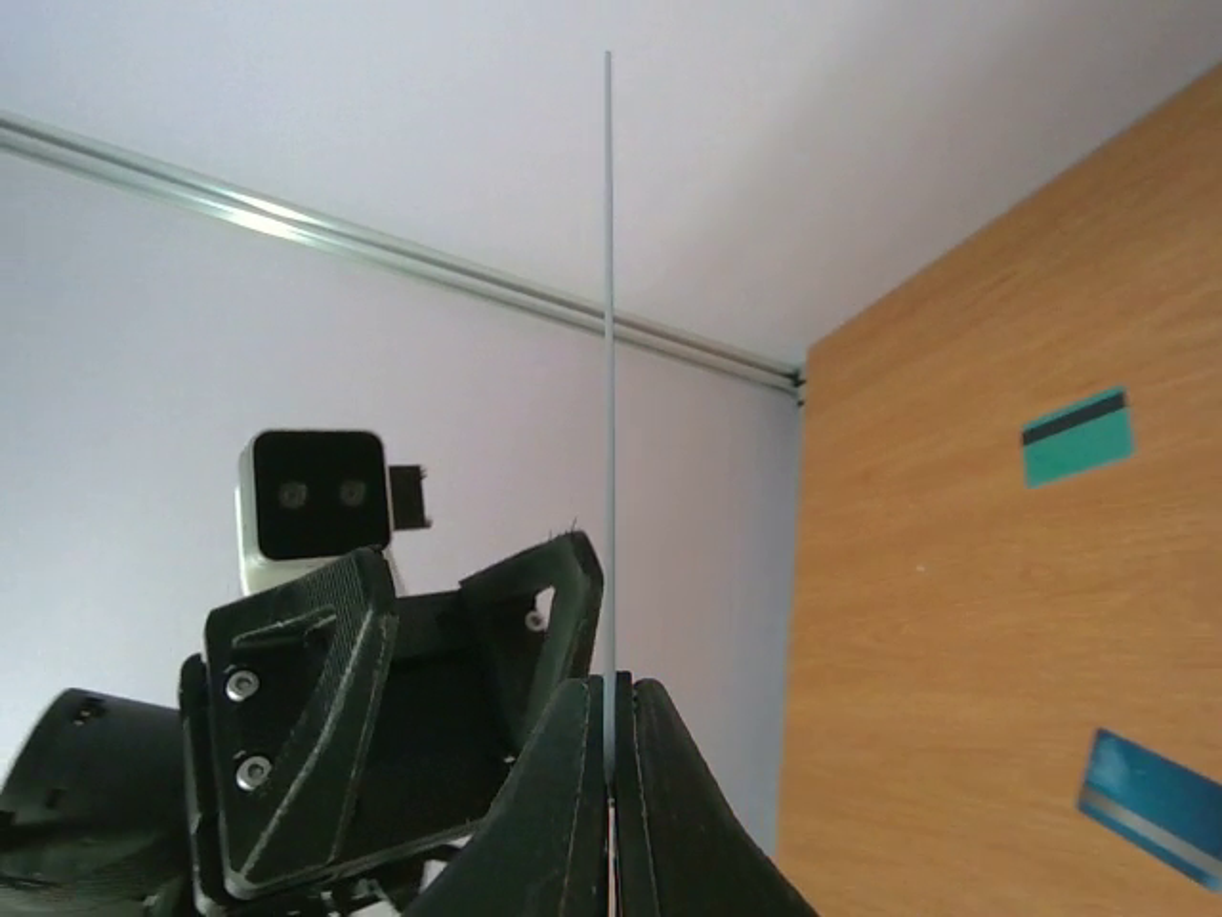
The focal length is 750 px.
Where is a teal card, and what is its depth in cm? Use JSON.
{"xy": [1079, 438], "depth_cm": 53.0}
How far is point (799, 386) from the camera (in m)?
0.977
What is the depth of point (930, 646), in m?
0.614
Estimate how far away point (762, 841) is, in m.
0.815
